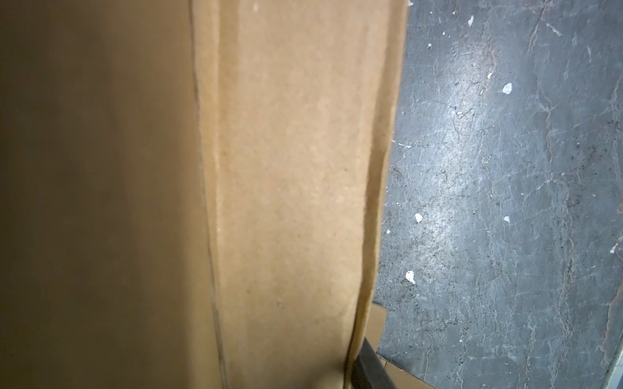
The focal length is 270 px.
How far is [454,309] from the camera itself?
0.840ft

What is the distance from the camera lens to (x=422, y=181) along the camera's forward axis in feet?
0.76

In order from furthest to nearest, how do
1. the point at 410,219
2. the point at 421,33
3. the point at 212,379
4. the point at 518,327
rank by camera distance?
1. the point at 518,327
2. the point at 410,219
3. the point at 421,33
4. the point at 212,379

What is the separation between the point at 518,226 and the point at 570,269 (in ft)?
0.20

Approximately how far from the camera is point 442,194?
234 millimetres

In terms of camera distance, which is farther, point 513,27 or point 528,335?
point 528,335

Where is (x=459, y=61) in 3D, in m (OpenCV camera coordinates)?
(0.112, -0.095, 0.213)

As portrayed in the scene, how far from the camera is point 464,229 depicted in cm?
24.0

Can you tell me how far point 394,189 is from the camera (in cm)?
23.2

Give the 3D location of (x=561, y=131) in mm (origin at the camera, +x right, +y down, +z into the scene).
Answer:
(194, -46, 225)

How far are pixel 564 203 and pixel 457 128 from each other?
0.11 meters

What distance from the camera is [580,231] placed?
241mm

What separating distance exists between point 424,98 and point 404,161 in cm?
4.7

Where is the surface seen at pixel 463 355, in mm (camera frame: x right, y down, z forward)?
(143, 144, 266)

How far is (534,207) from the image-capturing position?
23.7cm

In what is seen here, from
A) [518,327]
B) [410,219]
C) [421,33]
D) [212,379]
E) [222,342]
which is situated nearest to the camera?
[222,342]

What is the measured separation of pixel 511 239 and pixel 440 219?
0.06 meters

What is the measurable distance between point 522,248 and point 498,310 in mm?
57

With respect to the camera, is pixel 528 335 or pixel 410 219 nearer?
pixel 410 219

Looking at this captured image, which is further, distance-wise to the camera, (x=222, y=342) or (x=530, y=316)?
(x=530, y=316)

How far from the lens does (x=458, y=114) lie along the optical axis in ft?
0.72

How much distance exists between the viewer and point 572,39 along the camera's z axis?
21.1 cm

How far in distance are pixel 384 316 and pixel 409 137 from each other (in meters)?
0.15
